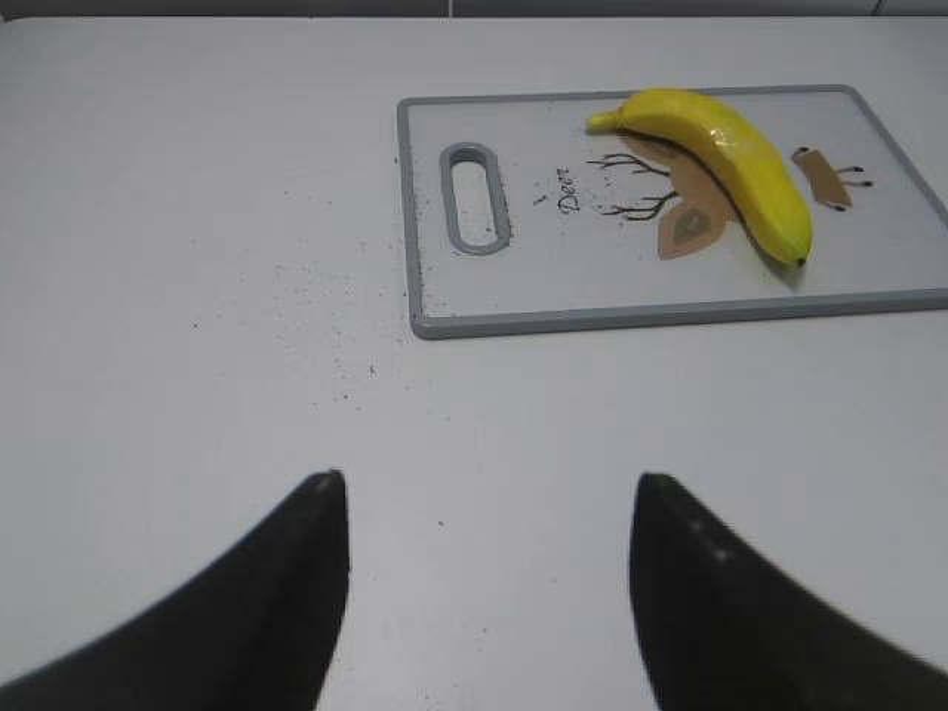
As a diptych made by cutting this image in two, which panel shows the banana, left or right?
right

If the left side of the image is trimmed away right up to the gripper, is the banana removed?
no

